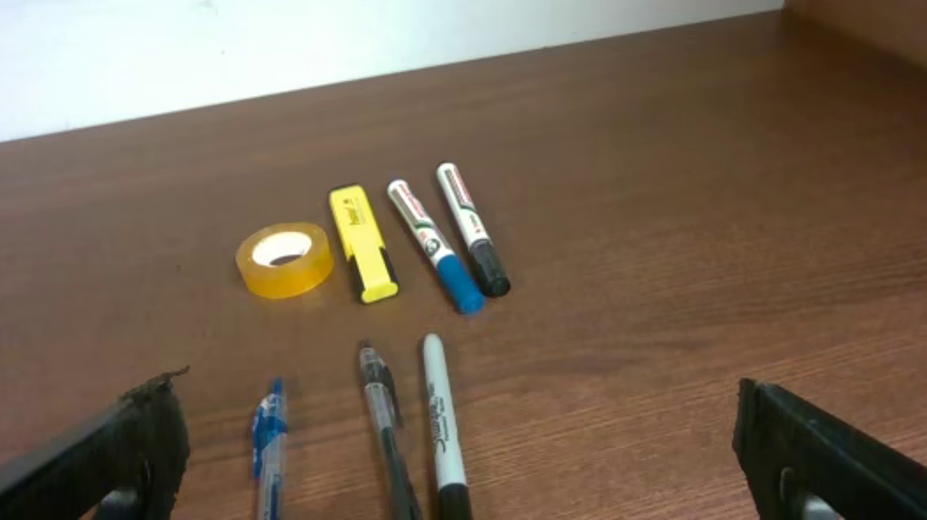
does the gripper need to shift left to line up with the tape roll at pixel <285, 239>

yes

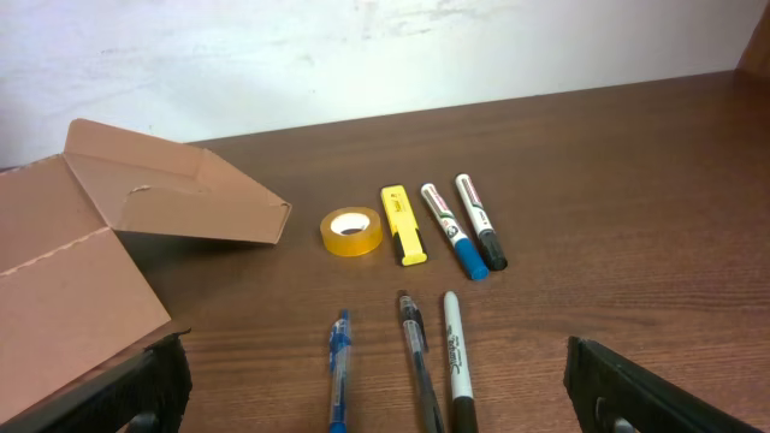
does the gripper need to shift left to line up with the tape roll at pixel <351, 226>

yes

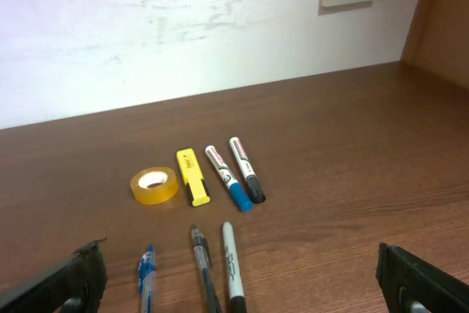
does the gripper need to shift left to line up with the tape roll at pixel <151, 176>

yes

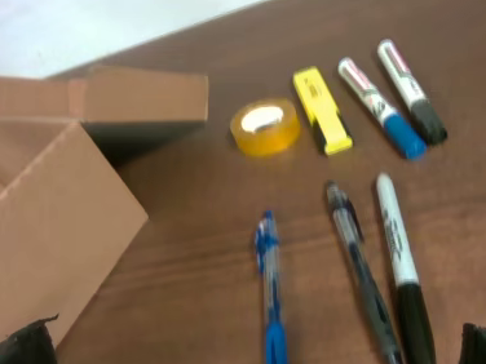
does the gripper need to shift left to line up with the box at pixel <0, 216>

yes

